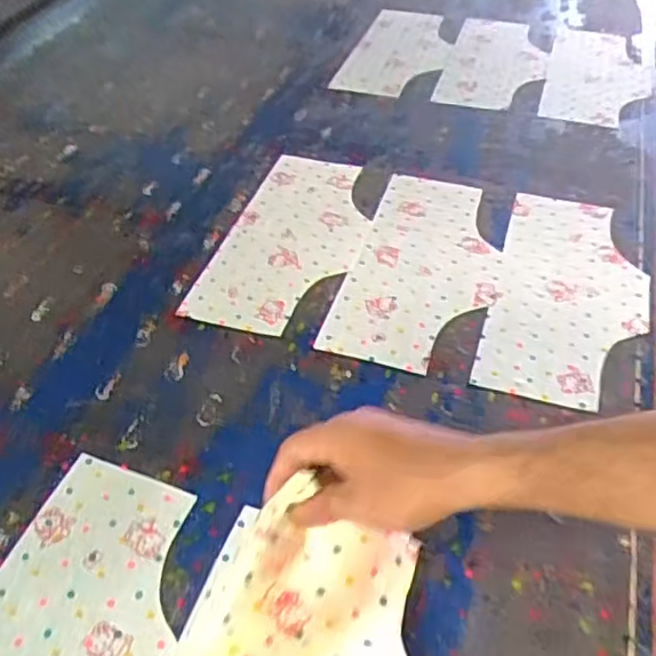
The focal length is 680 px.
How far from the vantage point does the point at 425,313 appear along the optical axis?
0.70 m

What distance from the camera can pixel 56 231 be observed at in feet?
2.70

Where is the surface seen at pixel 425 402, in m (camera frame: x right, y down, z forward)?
(0.088, 0.068, 0.618)

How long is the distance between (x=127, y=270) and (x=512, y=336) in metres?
0.43

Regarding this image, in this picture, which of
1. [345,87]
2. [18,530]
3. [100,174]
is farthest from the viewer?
[345,87]

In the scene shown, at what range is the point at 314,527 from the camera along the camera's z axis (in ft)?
1.50

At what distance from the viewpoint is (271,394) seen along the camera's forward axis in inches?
24.81

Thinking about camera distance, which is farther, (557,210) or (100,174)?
(100,174)

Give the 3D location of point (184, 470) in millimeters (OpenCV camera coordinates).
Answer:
(-120, 119, 571)

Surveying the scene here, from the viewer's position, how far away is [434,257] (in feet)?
2.50

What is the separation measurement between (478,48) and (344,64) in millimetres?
241

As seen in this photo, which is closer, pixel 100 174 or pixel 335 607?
pixel 335 607

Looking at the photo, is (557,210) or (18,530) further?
(557,210)

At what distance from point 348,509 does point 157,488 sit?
0.627 ft

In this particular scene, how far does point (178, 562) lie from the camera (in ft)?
1.70

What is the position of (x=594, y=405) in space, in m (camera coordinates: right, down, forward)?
(0.239, 0.069, 0.611)

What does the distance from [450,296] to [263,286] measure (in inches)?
7.86

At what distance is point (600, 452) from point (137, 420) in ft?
1.30

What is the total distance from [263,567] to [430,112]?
76.3 centimetres

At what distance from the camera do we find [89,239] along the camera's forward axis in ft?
2.65

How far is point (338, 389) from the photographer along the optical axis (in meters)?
0.63

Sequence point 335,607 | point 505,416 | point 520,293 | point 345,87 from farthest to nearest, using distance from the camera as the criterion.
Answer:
1. point 345,87
2. point 520,293
3. point 505,416
4. point 335,607

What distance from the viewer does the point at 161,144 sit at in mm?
982
